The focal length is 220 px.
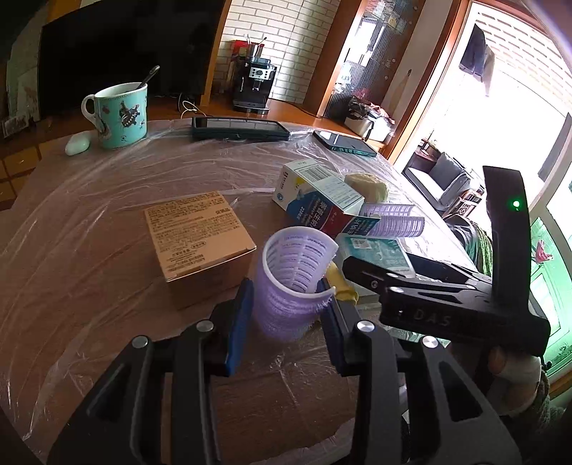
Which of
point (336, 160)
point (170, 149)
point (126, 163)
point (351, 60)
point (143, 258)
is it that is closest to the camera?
point (143, 258)

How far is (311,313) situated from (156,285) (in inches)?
4.41

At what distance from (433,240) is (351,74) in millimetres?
1716

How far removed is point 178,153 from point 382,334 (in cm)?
28.6

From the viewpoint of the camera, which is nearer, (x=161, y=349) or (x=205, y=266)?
(x=161, y=349)

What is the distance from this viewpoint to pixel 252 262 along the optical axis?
0.581ft

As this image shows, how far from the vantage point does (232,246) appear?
12.5 cm

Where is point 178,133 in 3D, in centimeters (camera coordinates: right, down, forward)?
(-16.2, -15.3, 28.4)

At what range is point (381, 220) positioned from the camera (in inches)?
8.25

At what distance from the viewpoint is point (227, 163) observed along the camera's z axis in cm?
26.0

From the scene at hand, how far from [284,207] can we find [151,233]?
0.14 m

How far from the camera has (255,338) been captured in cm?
13.5

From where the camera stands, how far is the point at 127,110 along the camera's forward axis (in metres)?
0.20

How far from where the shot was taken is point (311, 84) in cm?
150.9

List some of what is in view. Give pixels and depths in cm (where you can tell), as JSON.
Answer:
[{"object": "spoon", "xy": [153, 71], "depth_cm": 18.4}, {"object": "purple hair roller", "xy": [290, 286]}, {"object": "white earbud case", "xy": [77, 143]}, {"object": "brown carton", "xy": [200, 243], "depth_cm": 11.9}]

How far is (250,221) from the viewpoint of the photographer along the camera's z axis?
0.674ft

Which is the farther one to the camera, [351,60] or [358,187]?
[351,60]

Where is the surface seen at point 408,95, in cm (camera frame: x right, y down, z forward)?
(97.9, -107.9, 126.4)
